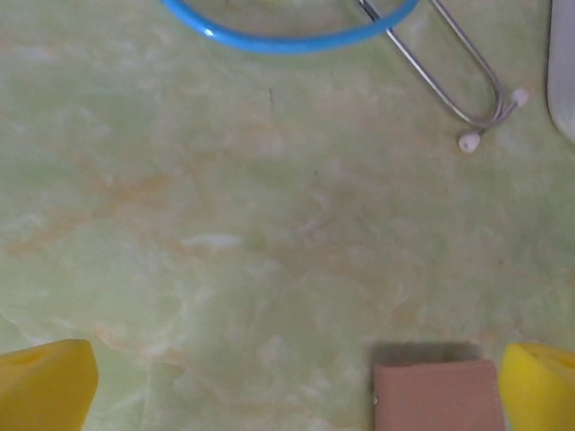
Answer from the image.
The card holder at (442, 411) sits 20.9cm from the camera.
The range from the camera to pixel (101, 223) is 19.0cm.
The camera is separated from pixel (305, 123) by 23.5cm.
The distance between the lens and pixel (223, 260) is 20.5cm.
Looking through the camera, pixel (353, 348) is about 21.8cm away.
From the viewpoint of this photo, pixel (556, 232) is 28.4cm away.
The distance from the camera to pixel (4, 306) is 17.1cm.
